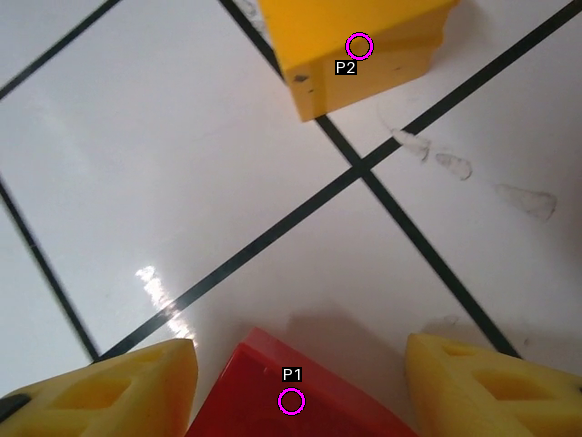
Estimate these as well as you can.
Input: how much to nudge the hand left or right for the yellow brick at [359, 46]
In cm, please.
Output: right 1.3 cm
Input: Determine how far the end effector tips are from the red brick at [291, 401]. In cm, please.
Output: 1.3 cm
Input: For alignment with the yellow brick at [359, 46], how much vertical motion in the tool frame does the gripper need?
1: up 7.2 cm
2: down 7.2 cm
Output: 1
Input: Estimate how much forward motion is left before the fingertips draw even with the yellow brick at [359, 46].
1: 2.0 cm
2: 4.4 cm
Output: 1
